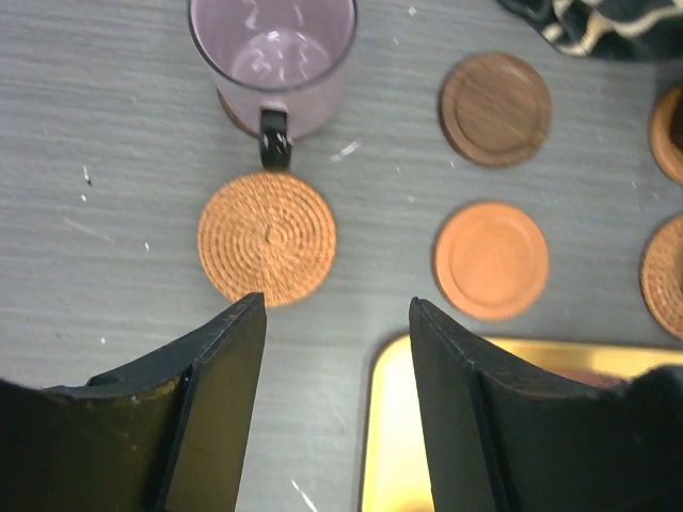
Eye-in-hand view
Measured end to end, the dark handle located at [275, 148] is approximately 0.033 m.
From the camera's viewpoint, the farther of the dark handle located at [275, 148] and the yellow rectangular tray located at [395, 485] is the yellow rectangular tray.
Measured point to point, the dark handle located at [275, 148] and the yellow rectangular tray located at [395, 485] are 0.253 m apart.
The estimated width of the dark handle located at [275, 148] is 0.015 m.
